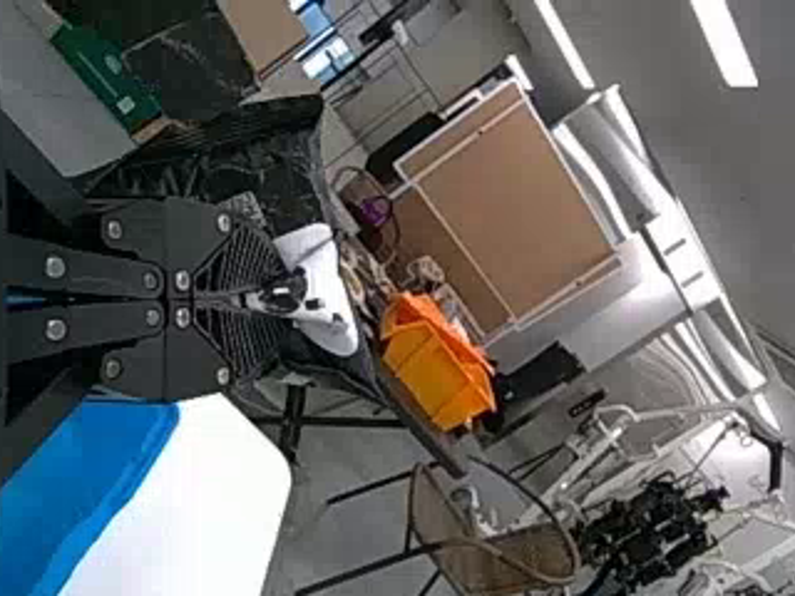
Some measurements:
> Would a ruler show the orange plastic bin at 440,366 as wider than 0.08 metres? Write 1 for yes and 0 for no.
1
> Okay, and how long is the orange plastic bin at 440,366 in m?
Approximately 0.36 metres.
